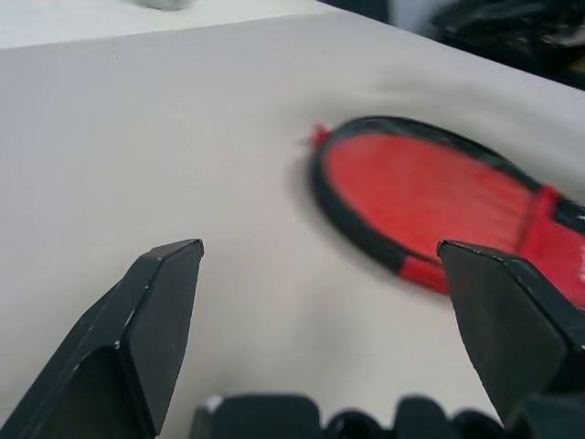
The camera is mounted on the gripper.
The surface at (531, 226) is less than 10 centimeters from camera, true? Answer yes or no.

No

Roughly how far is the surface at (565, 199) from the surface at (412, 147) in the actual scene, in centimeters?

13.3 centimeters

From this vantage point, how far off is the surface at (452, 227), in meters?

0.254 meters

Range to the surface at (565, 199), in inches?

11.8 inches

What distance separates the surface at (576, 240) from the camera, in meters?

0.261 meters

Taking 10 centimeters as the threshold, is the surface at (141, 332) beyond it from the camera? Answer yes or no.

No

